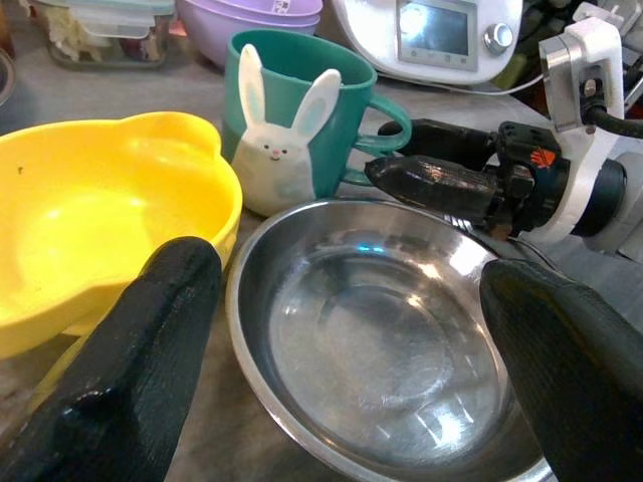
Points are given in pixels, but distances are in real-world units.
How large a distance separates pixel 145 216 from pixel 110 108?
146 mm

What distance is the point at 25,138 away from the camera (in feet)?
0.568

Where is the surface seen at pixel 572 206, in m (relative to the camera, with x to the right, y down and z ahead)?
(0.126, -0.017, 0.209)

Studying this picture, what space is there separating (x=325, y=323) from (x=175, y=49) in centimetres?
35.0

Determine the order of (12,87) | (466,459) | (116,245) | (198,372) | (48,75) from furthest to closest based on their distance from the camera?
(48,75) > (12,87) > (116,245) > (466,459) > (198,372)

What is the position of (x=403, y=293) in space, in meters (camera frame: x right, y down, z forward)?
(0.041, 0.029, 0.221)

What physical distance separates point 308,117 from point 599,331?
0.166m

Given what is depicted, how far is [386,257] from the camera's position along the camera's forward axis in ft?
0.759

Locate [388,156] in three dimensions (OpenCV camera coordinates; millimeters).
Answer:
(35, -48, 232)

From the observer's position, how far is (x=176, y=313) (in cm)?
6.9

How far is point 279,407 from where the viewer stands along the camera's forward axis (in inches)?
5.56

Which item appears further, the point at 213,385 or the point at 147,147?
the point at 147,147

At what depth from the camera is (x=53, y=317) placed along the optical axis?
4.74 inches

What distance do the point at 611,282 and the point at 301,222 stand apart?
217 millimetres

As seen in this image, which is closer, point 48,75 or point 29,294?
point 29,294

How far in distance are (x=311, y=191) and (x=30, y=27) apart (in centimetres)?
30.9

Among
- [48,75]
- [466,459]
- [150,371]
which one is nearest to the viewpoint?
[150,371]

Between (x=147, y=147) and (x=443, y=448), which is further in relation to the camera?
(x=147, y=147)

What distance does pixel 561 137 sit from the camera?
0.213 metres

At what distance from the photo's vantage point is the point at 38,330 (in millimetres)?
119

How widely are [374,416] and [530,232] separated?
0.453ft

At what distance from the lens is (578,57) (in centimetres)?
18.4

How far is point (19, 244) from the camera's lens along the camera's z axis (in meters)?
0.176
